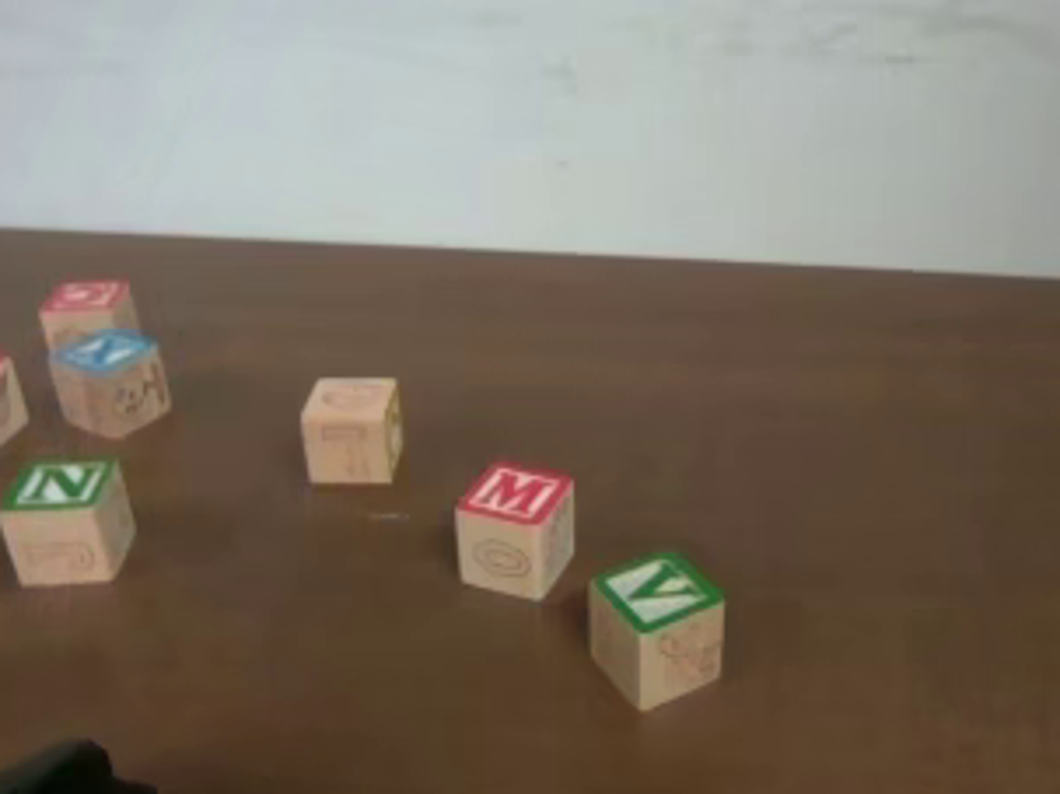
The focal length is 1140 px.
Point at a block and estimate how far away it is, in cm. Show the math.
Location: (516, 508)
Endpoints: (514, 466), (514, 592)
Size in pixels = 592 − 466 = 126 px
Actual size ≈ 4.2 cm
Distance from the camera = focal length × actual size ÷ size in pixels = 1140 × 4.2 ÷ 126 = 38.0 cm
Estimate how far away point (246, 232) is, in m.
0.636
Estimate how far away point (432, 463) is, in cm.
44.9
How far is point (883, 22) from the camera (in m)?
0.565
